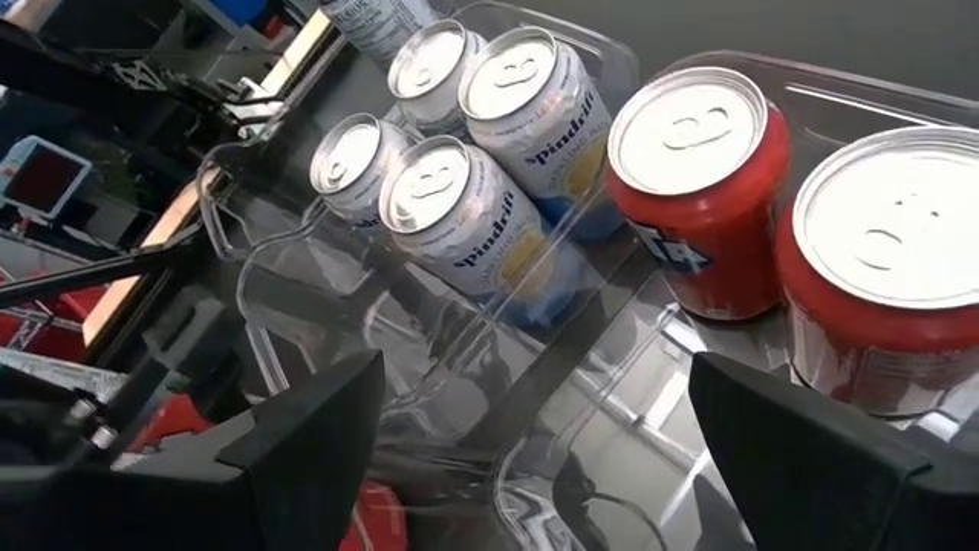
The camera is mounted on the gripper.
If x increases rightward in the image, is the image x of the red can located at column 878, row 231 minus the image x of the grey can located at column 444, row 46 negative or positive?
(A) positive
(B) negative
(A) positive
Which way could the red can located at column 878, row 231 slide in the image and risk hitting the grey can located at column 444, row 46, right or left?
(A) left
(B) right
(A) left
If fog creeps into the image from the top edge, which of the grey can located at column 444, row 46 or the red can located at column 878, row 231 is swallowed first?
(A) the red can
(B) the grey can
(B) the grey can
